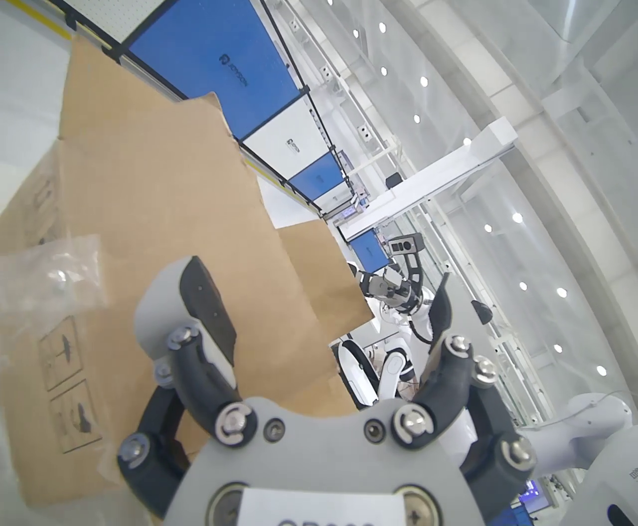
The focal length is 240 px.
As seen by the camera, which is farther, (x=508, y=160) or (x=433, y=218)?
(x=433, y=218)

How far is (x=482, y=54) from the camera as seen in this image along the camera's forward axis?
4.094 metres

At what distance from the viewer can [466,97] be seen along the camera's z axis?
4526 millimetres

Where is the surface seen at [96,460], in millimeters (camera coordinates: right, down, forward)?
(-118, 103, 110)

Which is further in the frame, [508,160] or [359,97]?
[359,97]

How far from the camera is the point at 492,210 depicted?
18.304ft

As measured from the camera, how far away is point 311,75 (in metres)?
5.968

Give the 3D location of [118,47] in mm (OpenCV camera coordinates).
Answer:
(-1498, -1557, 1540)

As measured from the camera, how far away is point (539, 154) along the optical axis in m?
4.012

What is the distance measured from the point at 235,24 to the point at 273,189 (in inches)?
81.29

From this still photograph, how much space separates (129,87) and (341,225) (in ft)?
20.022

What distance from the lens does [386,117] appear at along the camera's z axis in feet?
20.339

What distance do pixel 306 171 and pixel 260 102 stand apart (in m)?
1.592

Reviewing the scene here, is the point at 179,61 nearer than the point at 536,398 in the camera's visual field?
Yes

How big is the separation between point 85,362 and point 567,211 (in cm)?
593.9

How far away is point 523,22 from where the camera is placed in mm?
3357

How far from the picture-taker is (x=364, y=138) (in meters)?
6.295

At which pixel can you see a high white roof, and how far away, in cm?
(499,74), 405.8 cm
